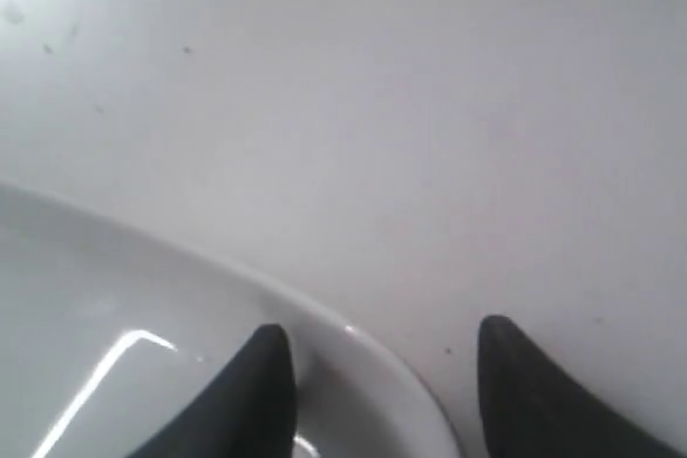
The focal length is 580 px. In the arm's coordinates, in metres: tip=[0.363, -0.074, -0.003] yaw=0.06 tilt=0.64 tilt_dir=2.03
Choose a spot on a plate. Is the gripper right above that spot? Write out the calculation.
Plate: at (107, 330)
Where the gripper would land: (374, 401)
Error right in the picture: about -0.067 m
Error up in the picture: about 0.016 m
Picture right, in the arm's axes = (cos(yaw), sin(yaw)) = (cos(0.06), sin(0.06)) = (0.998, 0.060)
Picture up, in the arm's axes = (-sin(yaw), cos(yaw)) = (-0.060, 0.998)
Move = error right * picture right + error up * picture up = -0.067 * (0.998, 0.060) + 0.016 * (-0.060, 0.998) = (-0.068, 0.012) m
Target = tip + move = (0.363, -0.074) + (-0.068, 0.012) = (0.295, -0.062) m
Length of the move = sqrt((-0.068)^2 + 0.012^2) = 0.069 m
Lined up (within 0.02 m)? 0.069 >= 0.02, so no
